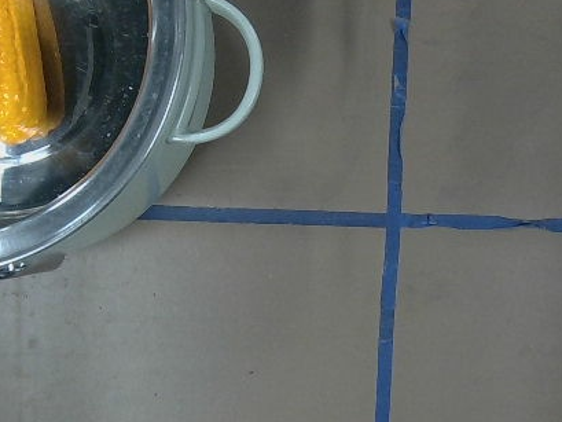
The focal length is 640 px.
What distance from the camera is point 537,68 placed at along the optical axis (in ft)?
1.389

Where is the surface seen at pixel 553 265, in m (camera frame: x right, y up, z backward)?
(0.188, -0.038, -0.435)

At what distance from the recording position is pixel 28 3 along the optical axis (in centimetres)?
35.2

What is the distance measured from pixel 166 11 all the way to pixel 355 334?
0.828 ft

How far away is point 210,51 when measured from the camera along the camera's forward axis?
0.324 metres

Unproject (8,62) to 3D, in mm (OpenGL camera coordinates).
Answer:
(-143, 78, -338)

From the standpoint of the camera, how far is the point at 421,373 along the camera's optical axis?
17.29 inches

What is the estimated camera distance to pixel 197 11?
11.59 inches

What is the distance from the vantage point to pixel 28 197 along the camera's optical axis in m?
0.367

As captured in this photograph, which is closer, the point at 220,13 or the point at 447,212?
the point at 220,13

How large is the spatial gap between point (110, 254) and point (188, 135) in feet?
0.517

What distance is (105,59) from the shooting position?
14.78 inches

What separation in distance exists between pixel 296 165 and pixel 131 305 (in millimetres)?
147

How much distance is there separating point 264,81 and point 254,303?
5.86 inches

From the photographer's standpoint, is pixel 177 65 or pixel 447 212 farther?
pixel 447 212

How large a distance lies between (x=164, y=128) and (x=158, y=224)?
0.492ft

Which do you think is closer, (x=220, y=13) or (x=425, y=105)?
(x=220, y=13)

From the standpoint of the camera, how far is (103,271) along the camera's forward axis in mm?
429

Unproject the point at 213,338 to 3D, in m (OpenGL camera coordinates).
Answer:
(-0.046, -0.088, -0.435)

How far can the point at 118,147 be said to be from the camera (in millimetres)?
296

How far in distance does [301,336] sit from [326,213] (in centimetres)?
8.6
